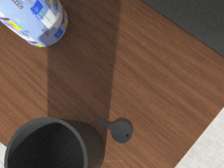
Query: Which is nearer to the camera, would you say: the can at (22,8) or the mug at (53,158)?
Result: The nearer one is the can.
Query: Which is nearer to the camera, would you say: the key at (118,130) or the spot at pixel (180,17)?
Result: The nearer one is the key at (118,130).
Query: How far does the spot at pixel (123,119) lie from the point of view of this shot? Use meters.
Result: It's roughly 0.280 m from the lens.
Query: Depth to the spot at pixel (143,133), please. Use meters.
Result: The camera is 0.274 m from the spot at pixel (143,133).
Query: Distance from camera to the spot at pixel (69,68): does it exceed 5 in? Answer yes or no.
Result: yes
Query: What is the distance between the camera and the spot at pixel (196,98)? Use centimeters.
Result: About 27.4 cm from the camera.
